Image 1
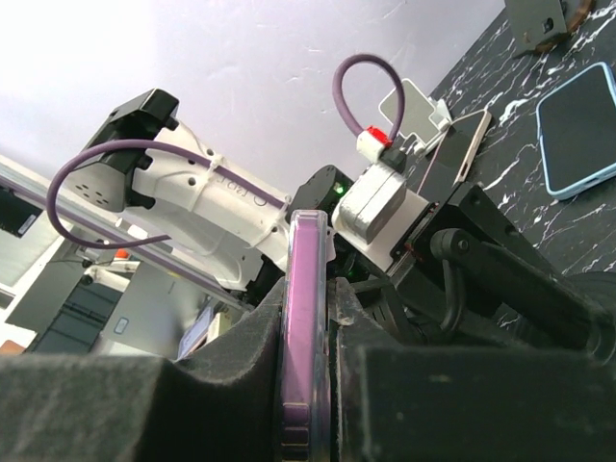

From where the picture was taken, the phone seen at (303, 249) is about 4.8 inches away.
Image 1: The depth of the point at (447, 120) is 23.4 inches.
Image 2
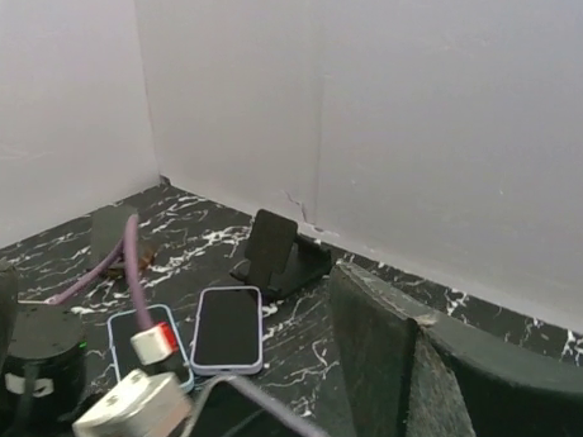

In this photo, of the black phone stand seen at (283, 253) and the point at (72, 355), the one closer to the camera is the point at (72, 355).
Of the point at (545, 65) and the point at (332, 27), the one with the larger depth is the point at (332, 27).
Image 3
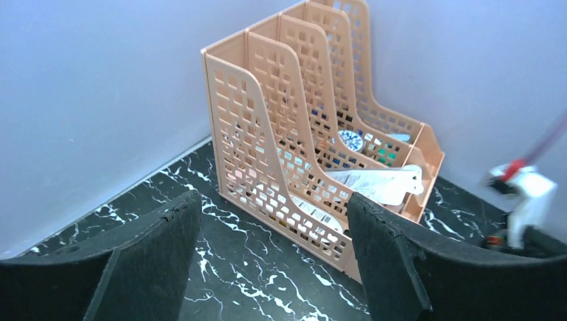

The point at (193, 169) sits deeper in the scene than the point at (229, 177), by 3.8 inches.
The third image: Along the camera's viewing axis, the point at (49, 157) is 16.7 inches out.
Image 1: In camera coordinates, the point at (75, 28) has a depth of 29.1 inches.
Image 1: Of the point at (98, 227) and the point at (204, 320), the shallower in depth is the point at (98, 227).
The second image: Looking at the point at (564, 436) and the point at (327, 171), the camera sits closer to the point at (564, 436).
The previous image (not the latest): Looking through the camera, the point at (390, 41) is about 27.2 inches away.
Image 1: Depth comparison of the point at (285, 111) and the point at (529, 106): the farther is the point at (285, 111).
